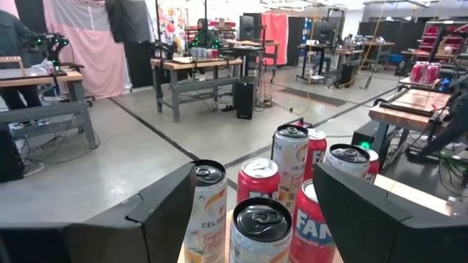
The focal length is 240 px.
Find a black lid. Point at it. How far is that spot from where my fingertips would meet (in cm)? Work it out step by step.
Where the fingertips would meet: pixel (257, 174), depth ~ 11.0 cm
Black lid: pixel (262, 219), depth ~ 21.3 cm
Ahead = object depth - fingertip depth = 21.3 - 11.0 = 10.3 cm
Right of the fingertips ~ 1.4 cm
Down from the fingertips ~ 5.9 cm
Distance = sqrt(ahead**2 + right**2 + down**2) = sqrt(10.3**2 + 1.4**2 + 5.9**2) = 12.0 cm
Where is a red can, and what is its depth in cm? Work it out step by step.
Location: (259, 174)
Opposite edges: (238, 180), (279, 180)
Size in pixels = 279 - 238 = 41 px
Real size ~ 6.0 cm
Distance = focal length * real size / size in pixels = 240 * 6.0 / 41 = 35.1 cm
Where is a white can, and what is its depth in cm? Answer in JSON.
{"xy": [205, 234], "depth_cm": 28.1}
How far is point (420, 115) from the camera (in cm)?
151.7
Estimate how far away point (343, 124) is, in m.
3.541
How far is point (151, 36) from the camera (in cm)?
473.7
